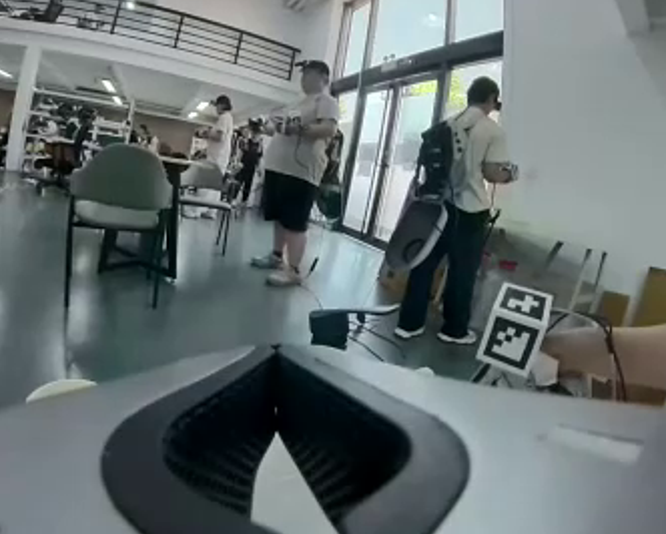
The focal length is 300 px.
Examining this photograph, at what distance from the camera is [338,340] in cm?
33.1

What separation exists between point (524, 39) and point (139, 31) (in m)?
5.936

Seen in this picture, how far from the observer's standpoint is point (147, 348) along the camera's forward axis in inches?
43.72

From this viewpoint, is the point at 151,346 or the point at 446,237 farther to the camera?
the point at 446,237

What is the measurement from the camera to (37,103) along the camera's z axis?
3.347 m

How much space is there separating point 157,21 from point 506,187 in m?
6.523

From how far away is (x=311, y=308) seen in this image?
1.985m

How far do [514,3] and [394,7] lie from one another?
2455mm

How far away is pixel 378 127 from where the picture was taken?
4313 mm

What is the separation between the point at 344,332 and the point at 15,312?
1482 millimetres

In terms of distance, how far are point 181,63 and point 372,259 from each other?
487.2 cm

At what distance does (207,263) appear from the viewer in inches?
87.06

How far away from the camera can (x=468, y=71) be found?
10.005ft

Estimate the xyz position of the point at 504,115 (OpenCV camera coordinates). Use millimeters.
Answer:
(1665, -1319, 2498)

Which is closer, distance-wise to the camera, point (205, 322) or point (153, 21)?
point (205, 322)

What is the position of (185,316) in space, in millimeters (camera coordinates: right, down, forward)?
(-730, 274, 1436)

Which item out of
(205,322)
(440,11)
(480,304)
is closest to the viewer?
(205,322)

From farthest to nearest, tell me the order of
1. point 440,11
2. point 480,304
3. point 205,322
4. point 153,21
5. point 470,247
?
point 153,21 → point 440,11 → point 480,304 → point 470,247 → point 205,322

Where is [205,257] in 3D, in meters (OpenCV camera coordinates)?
(-1.011, -0.047, 2.296)

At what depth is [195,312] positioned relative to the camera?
4.940 ft

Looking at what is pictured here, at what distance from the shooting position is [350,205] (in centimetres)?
486.2

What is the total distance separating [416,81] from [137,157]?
3925 mm

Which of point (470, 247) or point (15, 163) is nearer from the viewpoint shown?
point (470, 247)
